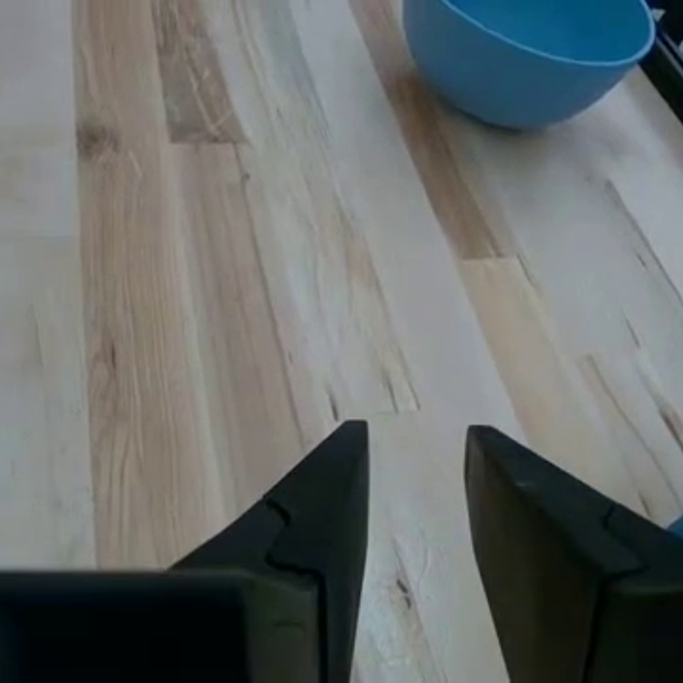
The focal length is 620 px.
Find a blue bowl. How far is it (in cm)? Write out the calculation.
Pixel: (520, 57)
Edge pixels: (418, 64), (634, 64)
Size in pixels = 634 - 418 = 216 px
Actual size ≈ 11.7 cm
Distance = focal length * actual size / size in pixels = 620 * 11.7 / 216 = 33.6 cm
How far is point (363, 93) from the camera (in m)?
0.376
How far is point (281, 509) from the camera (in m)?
0.071
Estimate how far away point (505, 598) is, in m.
0.083
